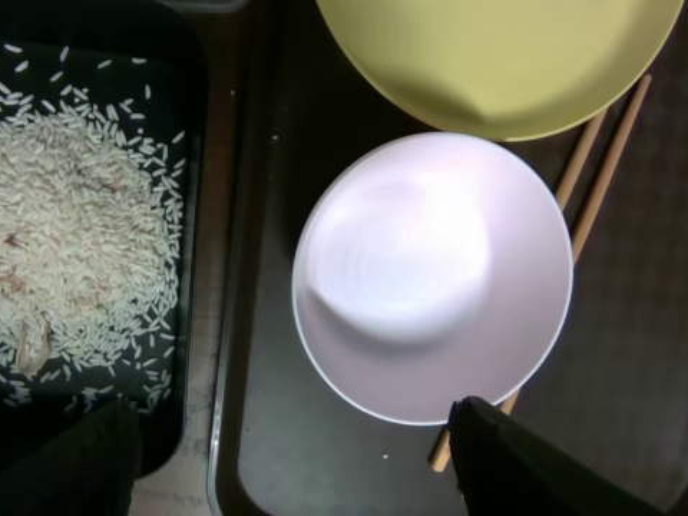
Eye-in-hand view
<question>Estimate the left/right move needed to align the gripper with the white bowl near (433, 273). No need to be exact.</question>
<answer>right by 3 inches</answer>
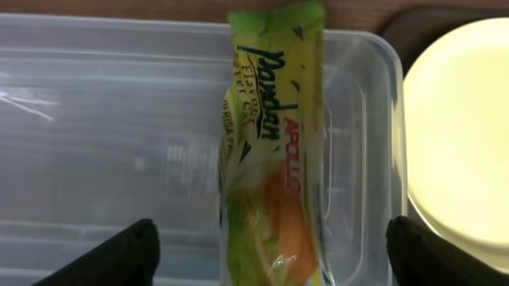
<question>Estimate the left/right move needed to align the gripper with the plate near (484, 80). No need to be exact.</question>
<answer>right by 7 inches</answer>
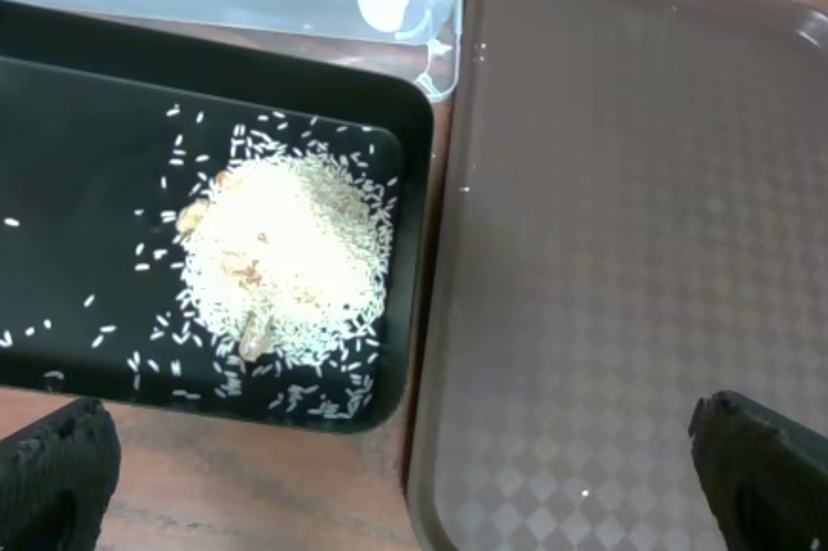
<question>Estimate the left/right move needed to align the gripper with the brown tray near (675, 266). No need to be exact.</question>
<answer>right by 6 inches</answer>
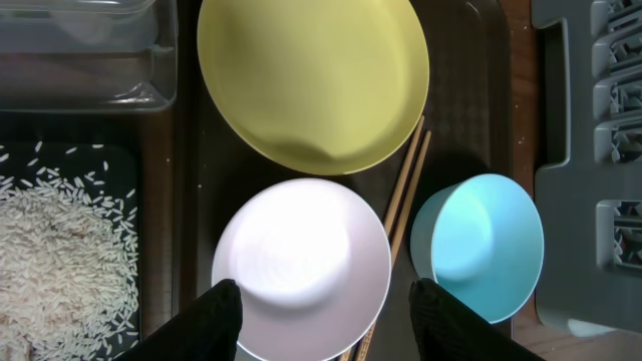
<question>Estimate the left/right move needed to align the gripper with the light blue bowl near (477, 235). No need to be exact.</question>
<answer>right by 6 inches</answer>
